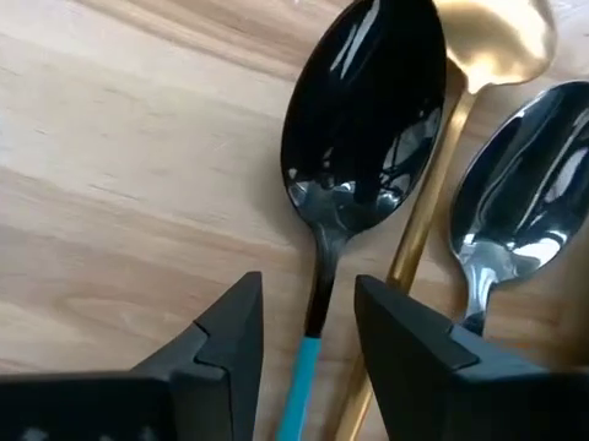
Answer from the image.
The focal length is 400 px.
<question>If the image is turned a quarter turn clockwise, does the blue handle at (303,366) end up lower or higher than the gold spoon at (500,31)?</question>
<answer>Higher.</answer>
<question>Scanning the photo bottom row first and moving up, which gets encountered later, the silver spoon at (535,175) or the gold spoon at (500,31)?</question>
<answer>The gold spoon.</answer>
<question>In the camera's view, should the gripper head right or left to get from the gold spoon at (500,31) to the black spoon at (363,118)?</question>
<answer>Left.</answer>
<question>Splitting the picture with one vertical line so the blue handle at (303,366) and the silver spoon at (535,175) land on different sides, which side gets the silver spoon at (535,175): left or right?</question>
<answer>Right.</answer>
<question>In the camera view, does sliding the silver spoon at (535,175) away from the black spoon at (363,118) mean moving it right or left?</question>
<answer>Right.</answer>
